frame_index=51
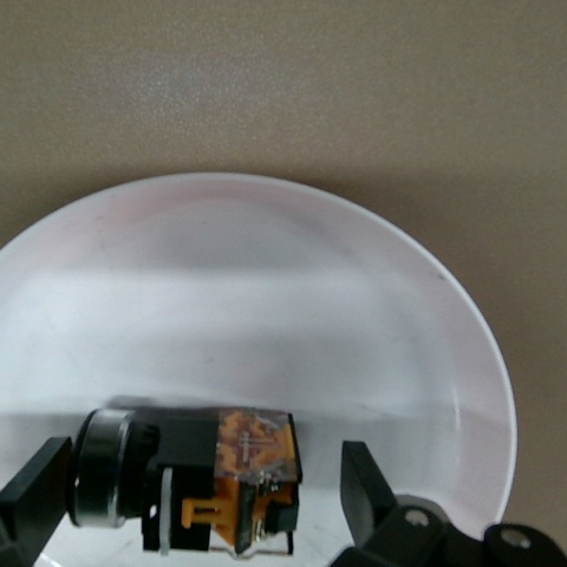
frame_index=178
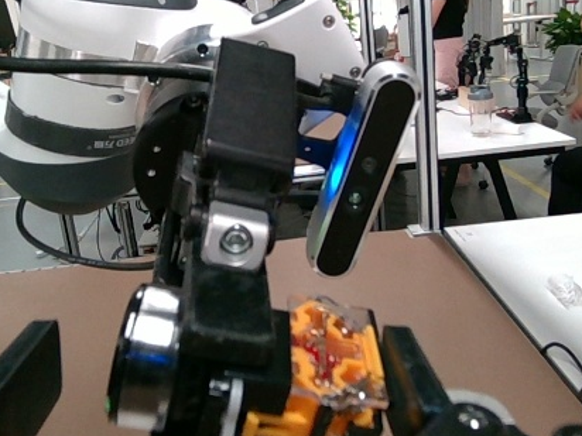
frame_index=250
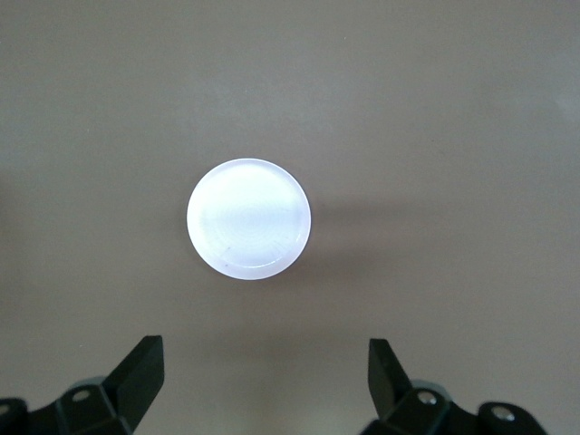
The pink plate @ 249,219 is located 386 mm from the end effector's fingertips.
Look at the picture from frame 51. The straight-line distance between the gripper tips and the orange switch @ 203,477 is 39 mm.
